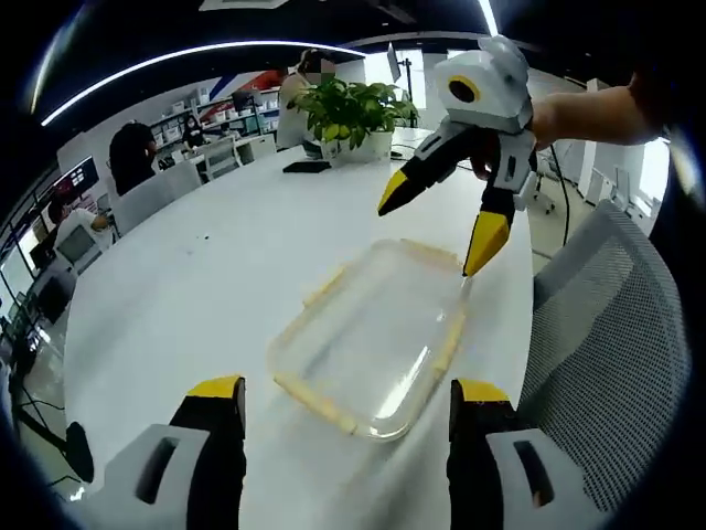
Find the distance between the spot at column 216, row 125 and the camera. 3961 millimetres.
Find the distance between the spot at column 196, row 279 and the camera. 327 millimetres.
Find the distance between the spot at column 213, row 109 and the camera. 3936 millimetres.
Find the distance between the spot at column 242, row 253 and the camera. 371 millimetres.
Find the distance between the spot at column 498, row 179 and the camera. 134 millimetres.
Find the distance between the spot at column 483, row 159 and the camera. 181 millimetres.
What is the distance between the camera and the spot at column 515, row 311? 232 millimetres.
